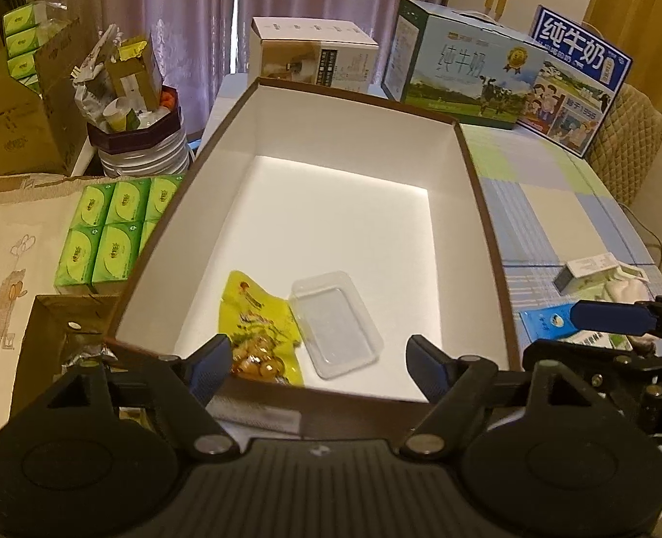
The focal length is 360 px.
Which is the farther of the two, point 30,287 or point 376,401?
point 30,287

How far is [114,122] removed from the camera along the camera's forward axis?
2.510 ft

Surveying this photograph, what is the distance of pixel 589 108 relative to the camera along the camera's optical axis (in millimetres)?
550

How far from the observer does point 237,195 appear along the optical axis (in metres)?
0.40

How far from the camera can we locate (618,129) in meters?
0.67

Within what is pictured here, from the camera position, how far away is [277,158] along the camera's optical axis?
0.45 meters

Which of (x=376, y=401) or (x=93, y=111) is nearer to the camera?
(x=376, y=401)

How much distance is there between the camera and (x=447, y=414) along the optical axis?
0.234 feet

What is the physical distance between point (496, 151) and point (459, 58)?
0.573 ft

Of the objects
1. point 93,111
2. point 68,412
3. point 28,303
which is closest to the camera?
point 68,412

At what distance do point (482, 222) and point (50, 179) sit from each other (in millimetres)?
994

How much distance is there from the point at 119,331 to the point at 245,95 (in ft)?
0.90

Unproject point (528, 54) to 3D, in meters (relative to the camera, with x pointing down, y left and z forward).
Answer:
(-0.376, -0.357, 0.487)

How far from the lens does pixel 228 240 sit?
0.36m

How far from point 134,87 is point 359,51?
65.5 centimetres

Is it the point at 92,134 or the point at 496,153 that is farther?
the point at 92,134

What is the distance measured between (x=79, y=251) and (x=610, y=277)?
0.85 meters

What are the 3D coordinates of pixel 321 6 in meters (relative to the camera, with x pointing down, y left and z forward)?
(-1.024, 0.032, 1.143)

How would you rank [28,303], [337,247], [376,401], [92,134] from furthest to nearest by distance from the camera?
1. [92,134]
2. [28,303]
3. [337,247]
4. [376,401]

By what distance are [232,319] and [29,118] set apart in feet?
2.82

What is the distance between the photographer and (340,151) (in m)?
0.43

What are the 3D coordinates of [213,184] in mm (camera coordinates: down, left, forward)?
(-75, 105, 306)

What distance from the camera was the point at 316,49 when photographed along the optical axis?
0.44 m
